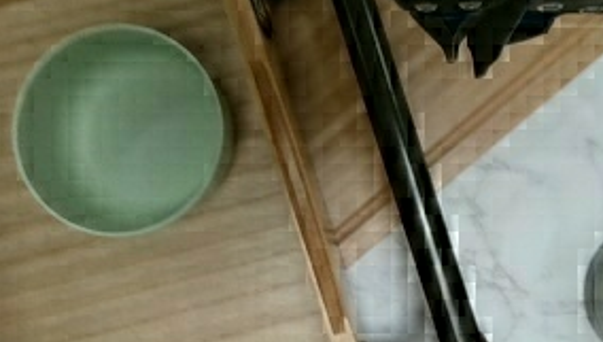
pixel 591,211 depth value (millimeters): 412
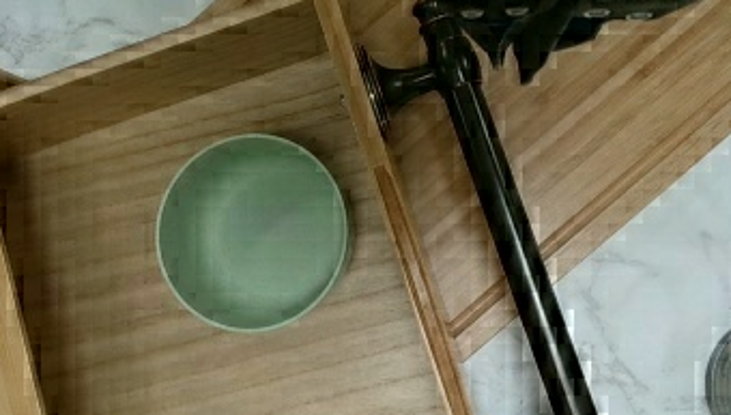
pixel 226,413 depth value (millimeters): 429
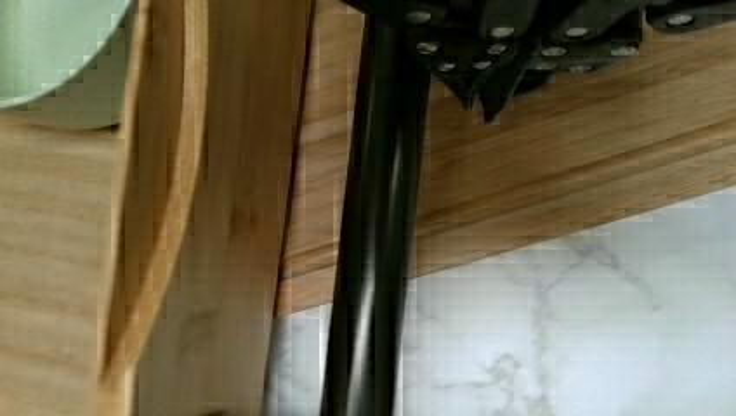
pixel 287,354 depth value (millimeters): 243
